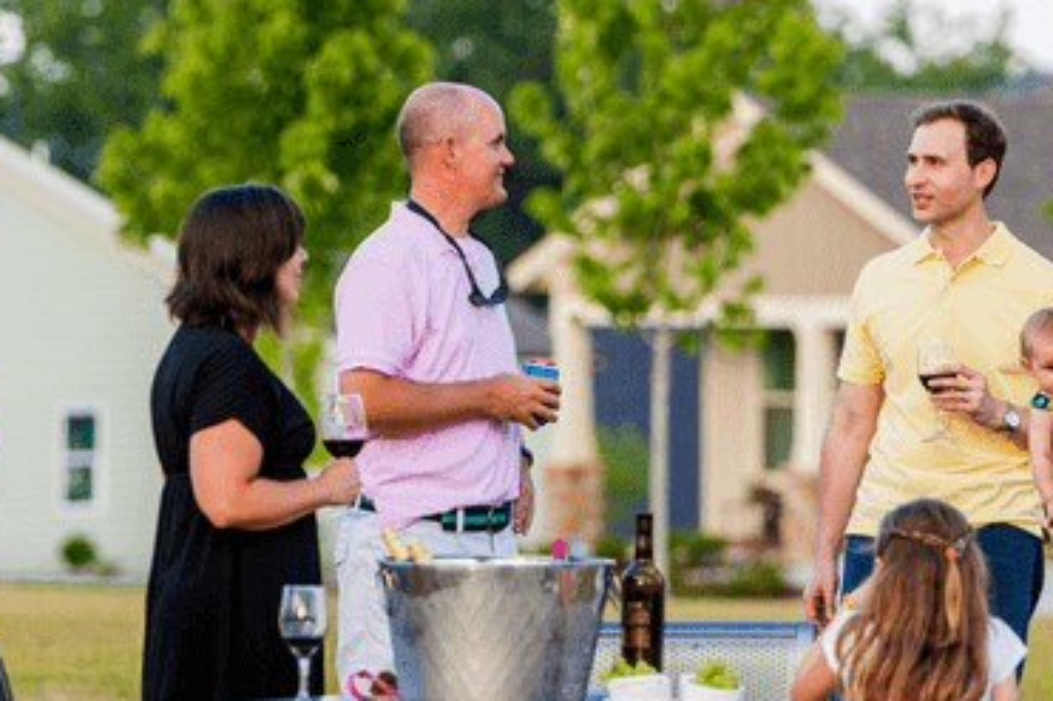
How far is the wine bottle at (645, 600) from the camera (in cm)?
1134.2
